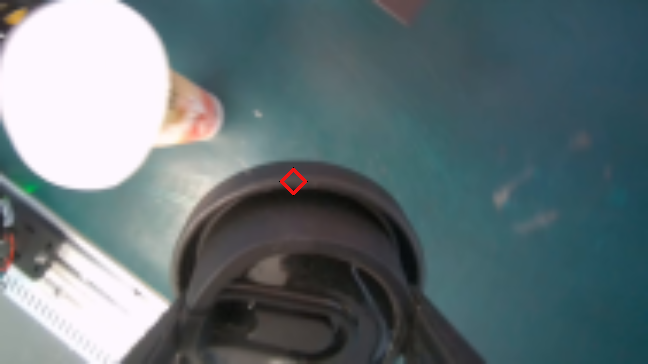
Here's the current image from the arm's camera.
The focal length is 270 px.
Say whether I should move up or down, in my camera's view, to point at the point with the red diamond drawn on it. up
